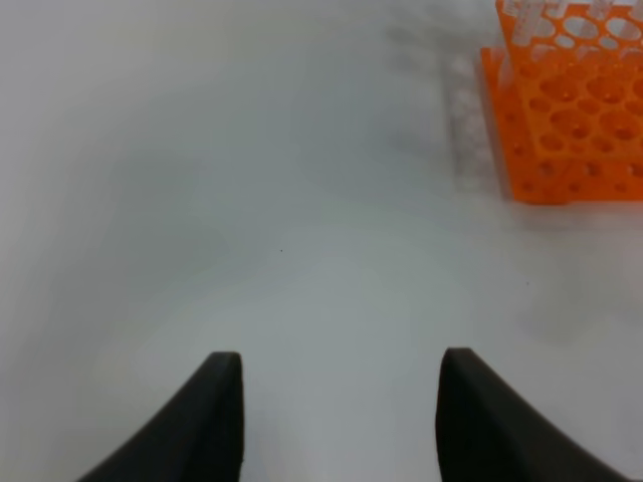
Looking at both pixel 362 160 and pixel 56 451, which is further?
pixel 362 160

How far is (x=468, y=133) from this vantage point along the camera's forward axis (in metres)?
0.509

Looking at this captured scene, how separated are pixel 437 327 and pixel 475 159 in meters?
0.159

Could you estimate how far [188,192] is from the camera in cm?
45.1

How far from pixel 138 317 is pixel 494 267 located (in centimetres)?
24.7

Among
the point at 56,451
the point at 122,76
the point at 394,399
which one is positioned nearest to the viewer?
the point at 56,451

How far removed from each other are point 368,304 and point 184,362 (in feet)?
0.409

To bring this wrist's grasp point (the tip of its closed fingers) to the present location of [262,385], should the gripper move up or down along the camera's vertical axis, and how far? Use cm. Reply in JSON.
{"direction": "down", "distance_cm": 5.6}

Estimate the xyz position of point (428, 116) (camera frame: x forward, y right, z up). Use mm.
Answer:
(516, 86, 108)

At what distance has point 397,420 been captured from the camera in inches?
14.55

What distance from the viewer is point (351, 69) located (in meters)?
0.541

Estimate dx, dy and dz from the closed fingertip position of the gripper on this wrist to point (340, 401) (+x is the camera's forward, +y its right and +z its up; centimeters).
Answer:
(24.9, 0.5, -6.6)

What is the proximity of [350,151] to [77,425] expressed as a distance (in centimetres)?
41.3

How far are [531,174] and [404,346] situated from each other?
16.8cm

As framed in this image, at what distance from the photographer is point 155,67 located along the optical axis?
52.1cm

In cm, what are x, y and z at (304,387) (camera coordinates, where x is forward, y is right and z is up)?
(37.6, -1.4, -8.8)

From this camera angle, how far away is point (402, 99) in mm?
525

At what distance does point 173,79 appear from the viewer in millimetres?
515

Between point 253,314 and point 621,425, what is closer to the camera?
point 621,425

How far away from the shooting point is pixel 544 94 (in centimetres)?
45.6

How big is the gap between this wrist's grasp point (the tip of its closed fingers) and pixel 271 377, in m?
0.262

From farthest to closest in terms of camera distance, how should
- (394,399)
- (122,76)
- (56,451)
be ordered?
(122,76)
(394,399)
(56,451)

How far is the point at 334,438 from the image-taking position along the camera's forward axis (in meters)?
0.360

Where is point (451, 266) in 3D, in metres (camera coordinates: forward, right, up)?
(0.434, 0.089, -0.016)

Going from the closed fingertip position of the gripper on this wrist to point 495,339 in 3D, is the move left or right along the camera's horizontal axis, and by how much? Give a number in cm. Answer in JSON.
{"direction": "right", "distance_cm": 10.8}

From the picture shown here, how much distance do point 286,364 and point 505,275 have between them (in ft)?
0.554

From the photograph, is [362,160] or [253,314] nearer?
[253,314]
